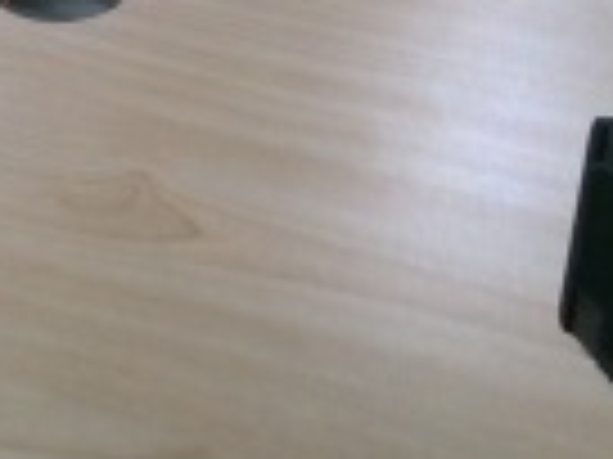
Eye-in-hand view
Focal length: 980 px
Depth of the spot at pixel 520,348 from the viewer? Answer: Around 9.6 inches
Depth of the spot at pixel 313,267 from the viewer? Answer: Around 9.9 inches
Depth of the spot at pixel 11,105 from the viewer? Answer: Around 11.0 inches
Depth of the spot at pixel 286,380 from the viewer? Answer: Around 8.9 inches
